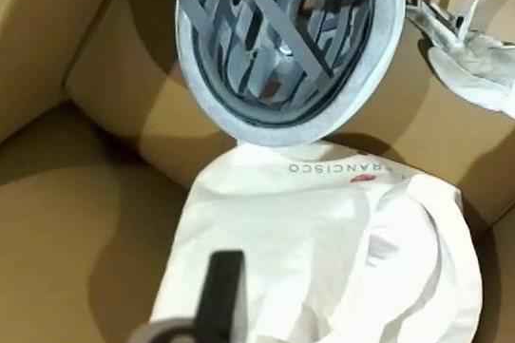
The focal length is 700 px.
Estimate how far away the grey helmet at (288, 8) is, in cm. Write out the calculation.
Actual span ≈ 21.0 cm
Edge pixels: (177, 8), (403, 8)
Span in pixels = 403 - 177 = 226 px
Depth = focal length × actual span / span in pixels = 700 × 21.0 / 226 = 65.0 cm
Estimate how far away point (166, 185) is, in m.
0.916
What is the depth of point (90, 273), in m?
0.747
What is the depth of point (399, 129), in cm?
80.7
